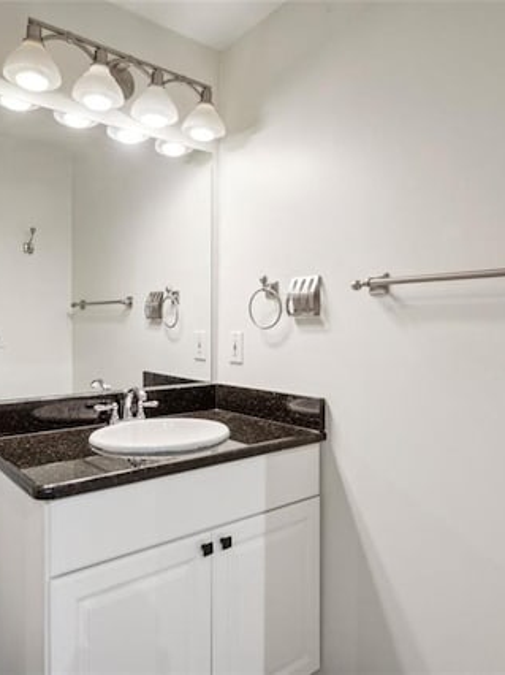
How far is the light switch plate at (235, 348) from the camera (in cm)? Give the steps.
Edge pixels: (236, 331), (235, 364)
True size ~ 13.3 cm
Size in pixels = sqrt((236 - 235)**2 + (364 - 331)**2) = 33 px
Focal length ~ 480 px
Distance from the camera = focal length * true size / size in pixels = 480 * 13.3 / 33 = 193.5 cm
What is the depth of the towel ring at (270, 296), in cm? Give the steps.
Edge pixels: (265, 275), (265, 330)
True size ~ 20.0 cm
Size in pixels = 330 - 275 = 55 px
Distance from the camera = focal length * true size / size in pixels = 480 * 20.0 / 55 = 174.5 cm
